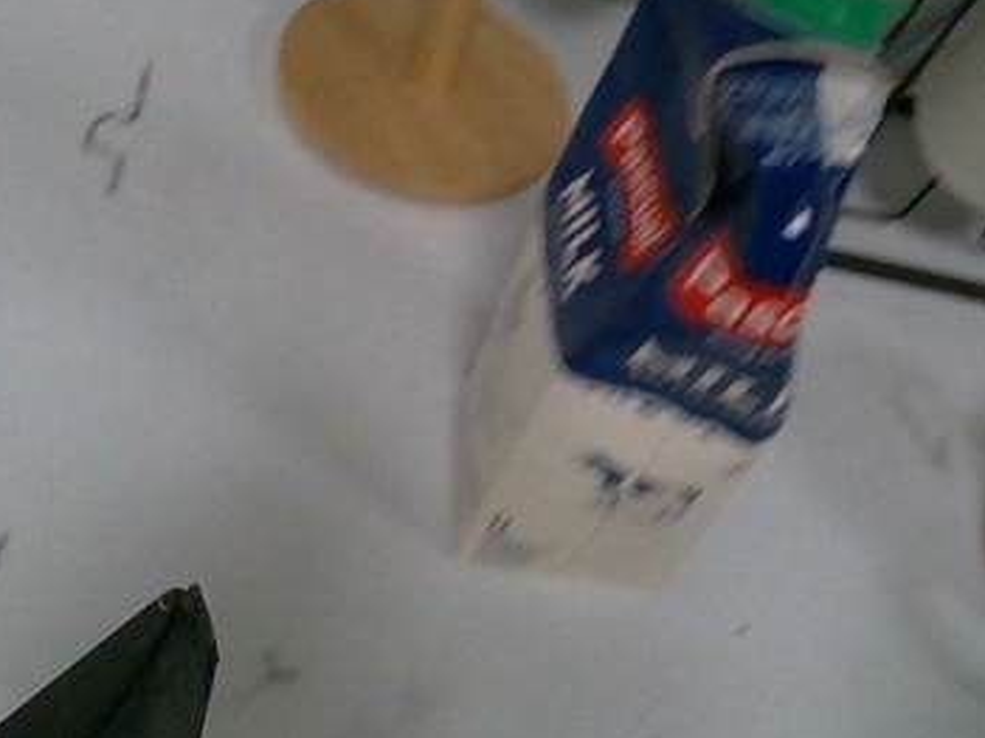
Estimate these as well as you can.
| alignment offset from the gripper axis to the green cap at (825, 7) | right: 5.1cm / up: 1.5cm |
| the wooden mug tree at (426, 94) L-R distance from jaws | left: 5.8cm |
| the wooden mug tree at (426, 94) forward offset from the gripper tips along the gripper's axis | 37.6cm |
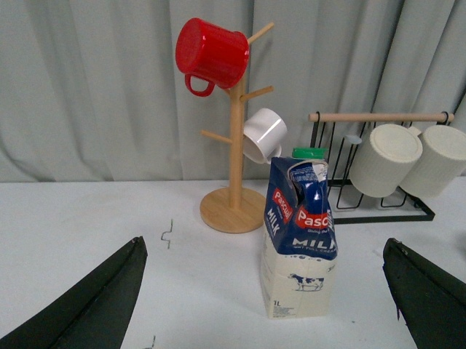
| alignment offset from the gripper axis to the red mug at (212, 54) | left: 3.2cm / up: 2.7cm |
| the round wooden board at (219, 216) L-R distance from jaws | left: 3.1cm |
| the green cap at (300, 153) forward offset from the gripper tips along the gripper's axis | 18.4cm |
